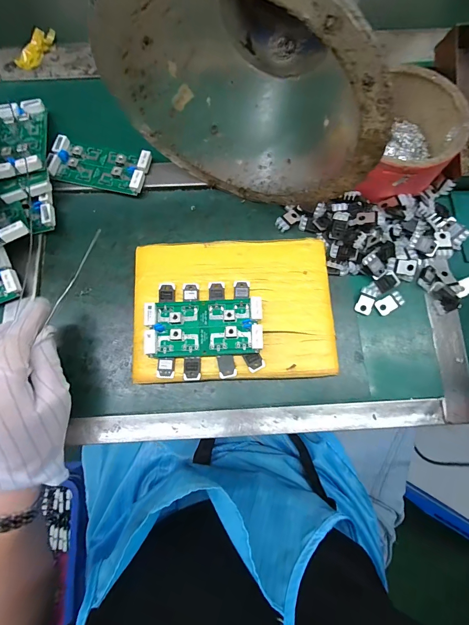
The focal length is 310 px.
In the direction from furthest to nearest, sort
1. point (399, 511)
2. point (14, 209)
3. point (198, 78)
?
1. point (399, 511)
2. point (14, 209)
3. point (198, 78)

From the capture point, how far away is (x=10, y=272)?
30.5cm

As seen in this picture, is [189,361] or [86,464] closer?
[189,361]

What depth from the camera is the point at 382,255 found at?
12.65 inches

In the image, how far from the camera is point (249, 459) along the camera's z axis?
42.0 centimetres

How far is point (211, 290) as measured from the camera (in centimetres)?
30.5

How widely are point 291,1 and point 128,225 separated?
24.8cm

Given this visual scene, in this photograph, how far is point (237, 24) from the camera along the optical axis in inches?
11.00

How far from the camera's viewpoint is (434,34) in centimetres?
38.6

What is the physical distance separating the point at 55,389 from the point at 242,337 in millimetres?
162

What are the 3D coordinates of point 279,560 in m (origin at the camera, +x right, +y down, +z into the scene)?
(0.033, 0.180, 0.224)

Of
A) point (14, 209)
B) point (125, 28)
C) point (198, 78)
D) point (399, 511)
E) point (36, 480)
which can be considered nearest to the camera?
point (125, 28)

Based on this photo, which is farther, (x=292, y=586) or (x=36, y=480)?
(x=36, y=480)

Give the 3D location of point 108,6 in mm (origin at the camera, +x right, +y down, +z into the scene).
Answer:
(-73, -178, 180)

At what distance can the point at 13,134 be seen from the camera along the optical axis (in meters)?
0.341

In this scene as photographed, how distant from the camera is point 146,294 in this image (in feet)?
1.026

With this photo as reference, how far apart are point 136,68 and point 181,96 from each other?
56 millimetres

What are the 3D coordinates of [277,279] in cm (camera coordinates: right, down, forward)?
(4.4, -3.3, 31.6)

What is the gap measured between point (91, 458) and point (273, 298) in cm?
36.8

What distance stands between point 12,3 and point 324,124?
2.320ft

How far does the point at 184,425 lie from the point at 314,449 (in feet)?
0.822

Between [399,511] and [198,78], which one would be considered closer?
[198,78]

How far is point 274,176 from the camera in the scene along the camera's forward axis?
12.46 inches
